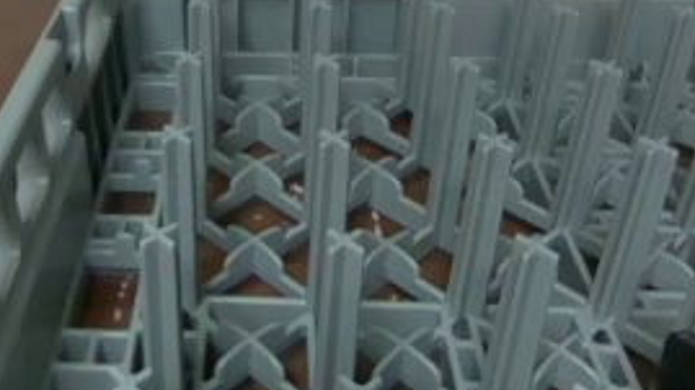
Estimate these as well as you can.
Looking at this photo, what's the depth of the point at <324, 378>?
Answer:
The camera is separated from the point at <324, 378> by 266mm.
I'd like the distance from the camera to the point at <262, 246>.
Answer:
In this image, the depth of the point at <262, 246> is roughly 340mm.
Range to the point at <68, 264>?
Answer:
The camera is separated from the point at <68, 264> by 315mm.
